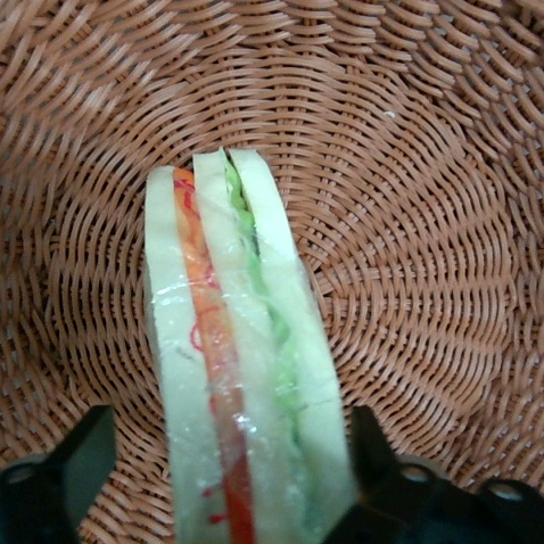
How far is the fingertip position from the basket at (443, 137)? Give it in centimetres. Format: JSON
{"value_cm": 14.6}
